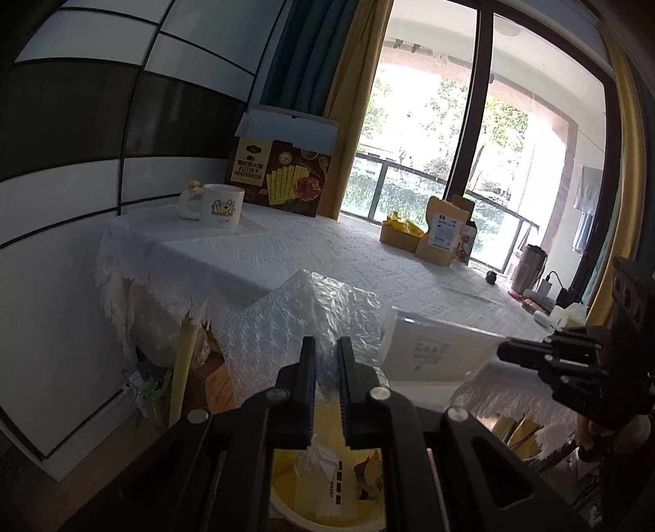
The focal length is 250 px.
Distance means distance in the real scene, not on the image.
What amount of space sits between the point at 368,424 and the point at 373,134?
266.6 cm

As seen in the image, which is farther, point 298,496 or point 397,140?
point 397,140

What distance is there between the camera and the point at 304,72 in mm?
740

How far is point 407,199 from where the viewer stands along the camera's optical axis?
238.9cm

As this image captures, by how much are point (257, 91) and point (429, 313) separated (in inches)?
39.03

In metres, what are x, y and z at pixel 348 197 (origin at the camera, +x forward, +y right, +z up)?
(2.562, 0.220, 0.712)

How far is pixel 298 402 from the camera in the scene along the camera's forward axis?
7.0 cm

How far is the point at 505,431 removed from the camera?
0.382 meters

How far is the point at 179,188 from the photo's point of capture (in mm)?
695

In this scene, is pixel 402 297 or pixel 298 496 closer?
pixel 298 496

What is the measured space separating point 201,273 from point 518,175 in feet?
9.402

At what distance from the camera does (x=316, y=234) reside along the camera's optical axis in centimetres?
64.7

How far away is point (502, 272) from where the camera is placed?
220.6 centimetres

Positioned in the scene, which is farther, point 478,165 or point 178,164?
point 478,165

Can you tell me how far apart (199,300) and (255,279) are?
0.108m

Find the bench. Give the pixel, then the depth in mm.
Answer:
[309,253], 507 mm

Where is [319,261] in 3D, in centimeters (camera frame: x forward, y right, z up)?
(47.8, -1.5, 0.8)

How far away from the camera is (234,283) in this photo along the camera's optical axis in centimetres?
34.2

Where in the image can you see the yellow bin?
(327, 504)
